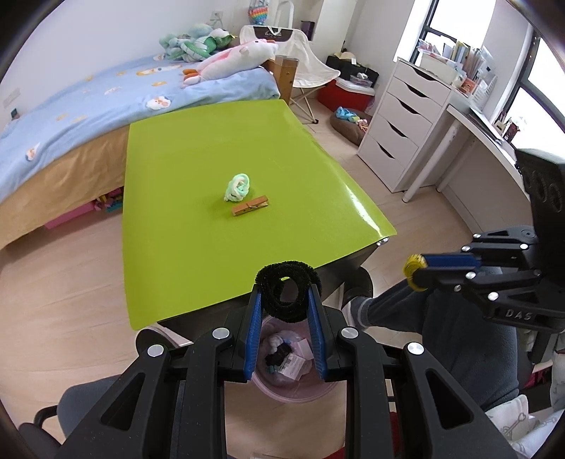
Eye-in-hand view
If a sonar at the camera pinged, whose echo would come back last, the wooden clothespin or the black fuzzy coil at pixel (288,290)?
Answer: the wooden clothespin
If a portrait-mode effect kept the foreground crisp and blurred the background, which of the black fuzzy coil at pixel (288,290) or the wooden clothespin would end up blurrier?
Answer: the wooden clothespin
